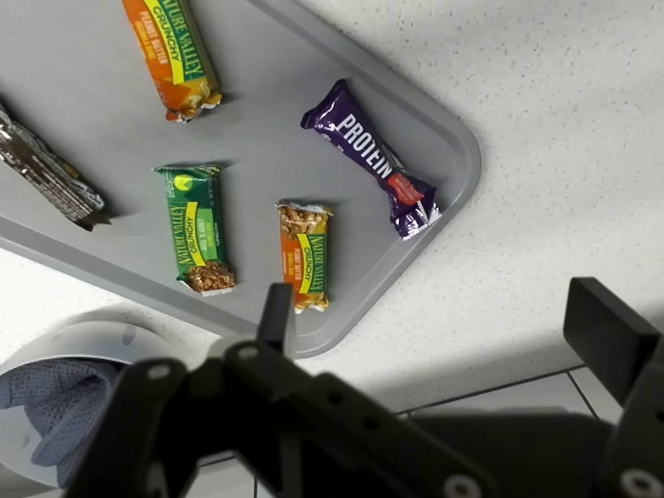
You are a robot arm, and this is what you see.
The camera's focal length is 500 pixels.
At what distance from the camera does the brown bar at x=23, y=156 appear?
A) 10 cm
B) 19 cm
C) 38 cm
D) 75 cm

C

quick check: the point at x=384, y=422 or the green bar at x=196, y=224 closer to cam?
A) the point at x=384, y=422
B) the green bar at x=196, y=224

A

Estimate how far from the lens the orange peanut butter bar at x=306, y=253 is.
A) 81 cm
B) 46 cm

B

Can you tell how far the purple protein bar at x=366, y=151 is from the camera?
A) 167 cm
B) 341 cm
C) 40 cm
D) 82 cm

C

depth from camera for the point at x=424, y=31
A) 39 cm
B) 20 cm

A

